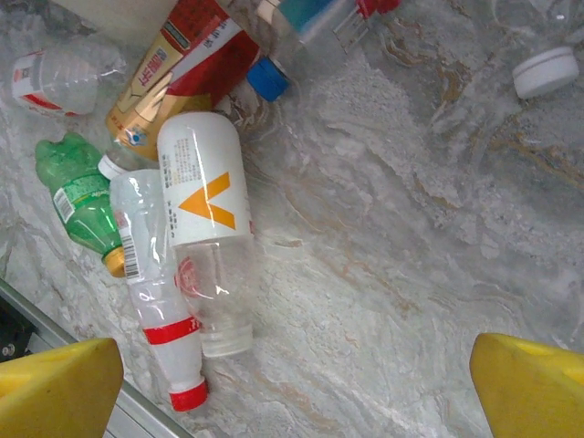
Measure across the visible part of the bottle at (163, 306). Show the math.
Physical size ≈ 20.3 cm
Opposite edges: (128, 172), (190, 409)
Size in pixels = √((190 - 128)² + (409 - 172)²) = 245 px
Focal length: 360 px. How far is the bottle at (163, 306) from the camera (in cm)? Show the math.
Depth = focal length × physical size / size in pixels = 360 × 20.3 / 245 = 29.8 cm
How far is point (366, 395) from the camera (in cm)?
26.4
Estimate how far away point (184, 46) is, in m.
0.276
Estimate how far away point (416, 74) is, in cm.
26.8
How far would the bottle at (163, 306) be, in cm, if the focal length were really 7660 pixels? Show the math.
Depth = focal length × physical size / size in pixels = 7660 × 20.3 / 245 = 634.7 cm
